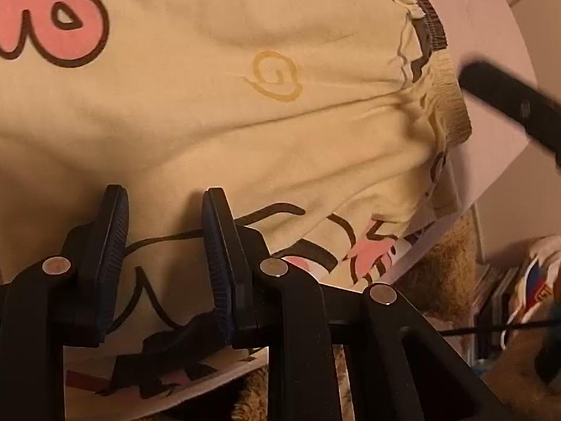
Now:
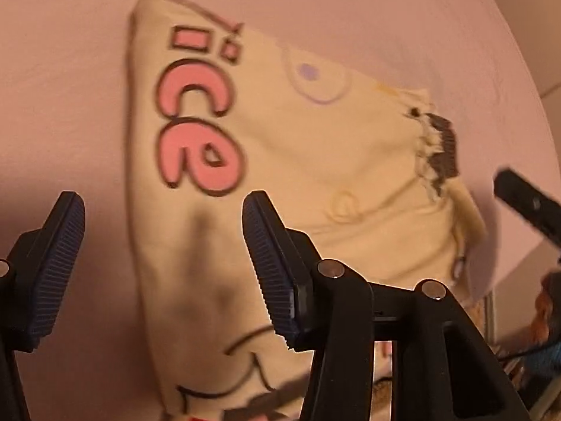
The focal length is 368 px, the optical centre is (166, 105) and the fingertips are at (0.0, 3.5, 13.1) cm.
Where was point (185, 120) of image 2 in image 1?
out of view
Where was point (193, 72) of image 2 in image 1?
out of view
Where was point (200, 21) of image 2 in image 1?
out of view
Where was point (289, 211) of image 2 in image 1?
[183, 80]
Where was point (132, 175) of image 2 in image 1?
out of view
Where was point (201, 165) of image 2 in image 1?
[49, 28]
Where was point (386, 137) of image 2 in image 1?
out of view
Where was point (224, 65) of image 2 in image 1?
out of view
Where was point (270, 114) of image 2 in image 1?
out of view
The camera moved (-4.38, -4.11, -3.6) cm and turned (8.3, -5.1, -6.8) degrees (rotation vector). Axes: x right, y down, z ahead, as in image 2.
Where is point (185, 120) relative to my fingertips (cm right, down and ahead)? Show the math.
In image 1: out of view, so can't triangulate
Depth ≈ 17.1 cm
Right of the camera = (x - centre x) * depth / focal length = (185 - 166) * 17.1 / 368 = 0.9 cm
Down from the camera = (y - centre y) * depth / focal length = (120 - 105) * 17.1 / 368 = 0.7 cm
Offset = (right, down, depth) - fingertips = (0.9, 0.7, 17.1) - (0.0, 3.5, 13.1) = (0.9, -2.8, 4.0) cm
Is that point where the fingertips would close? no
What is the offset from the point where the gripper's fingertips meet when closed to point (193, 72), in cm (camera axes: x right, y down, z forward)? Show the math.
In image 1: out of view, so can't triangulate
Depth ≈ 17.8 cm
Right of the camera = (x - centre x) * depth / focal length = (193 - 166) * 17.8 / 368 = 1.3 cm
Down from the camera = (y - centre y) * depth / focal length = (72 - 105) * 17.8 / 368 = -1.6 cm
Offset = (right, down, depth) - fingertips = (1.3, -1.6, 17.8) - (0.0, 3.5, 13.1) = (1.3, -5.1, 4.7) cm
Is that point where the fingertips would close? no
